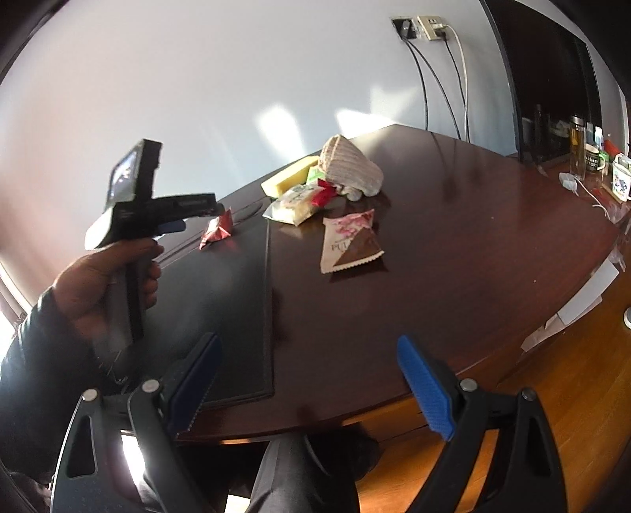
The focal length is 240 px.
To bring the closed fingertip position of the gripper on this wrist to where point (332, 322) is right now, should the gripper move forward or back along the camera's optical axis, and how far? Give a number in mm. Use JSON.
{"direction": "forward", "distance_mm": 38}

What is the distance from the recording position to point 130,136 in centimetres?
44.8

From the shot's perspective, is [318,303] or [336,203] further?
[336,203]

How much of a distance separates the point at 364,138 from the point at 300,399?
1.861ft

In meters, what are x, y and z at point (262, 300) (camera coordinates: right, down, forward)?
(-0.042, 0.029, 0.217)

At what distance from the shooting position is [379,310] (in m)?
0.159

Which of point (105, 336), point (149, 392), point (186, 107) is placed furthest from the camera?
point (186, 107)

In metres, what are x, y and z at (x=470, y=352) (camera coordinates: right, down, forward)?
(0.091, 0.047, 0.108)

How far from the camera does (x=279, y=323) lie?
0.188 metres

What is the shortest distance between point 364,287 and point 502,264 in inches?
4.31

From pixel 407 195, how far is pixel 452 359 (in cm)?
19.4

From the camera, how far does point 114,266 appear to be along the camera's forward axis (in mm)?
163

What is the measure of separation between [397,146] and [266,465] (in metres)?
0.574

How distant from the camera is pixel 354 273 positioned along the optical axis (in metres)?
0.195

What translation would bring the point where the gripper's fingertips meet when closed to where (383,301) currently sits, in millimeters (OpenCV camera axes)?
(51, -14, 33)

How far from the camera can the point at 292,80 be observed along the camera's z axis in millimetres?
449

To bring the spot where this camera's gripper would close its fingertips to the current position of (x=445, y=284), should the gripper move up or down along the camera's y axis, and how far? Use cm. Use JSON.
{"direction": "up", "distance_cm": 2.6}

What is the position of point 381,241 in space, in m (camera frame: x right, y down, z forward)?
(0.066, -0.025, 0.210)

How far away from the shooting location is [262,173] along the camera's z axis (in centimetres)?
58.8

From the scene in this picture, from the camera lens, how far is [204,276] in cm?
30.5

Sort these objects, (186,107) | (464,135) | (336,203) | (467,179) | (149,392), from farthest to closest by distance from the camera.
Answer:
(464,135) → (186,107) → (336,203) → (467,179) → (149,392)

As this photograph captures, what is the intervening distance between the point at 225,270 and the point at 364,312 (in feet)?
0.639

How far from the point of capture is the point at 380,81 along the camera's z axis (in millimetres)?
460

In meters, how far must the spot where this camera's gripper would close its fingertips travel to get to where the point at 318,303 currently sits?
0.059

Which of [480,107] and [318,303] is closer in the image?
[318,303]

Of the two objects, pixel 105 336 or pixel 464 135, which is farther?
pixel 464 135

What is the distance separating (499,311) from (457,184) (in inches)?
6.80
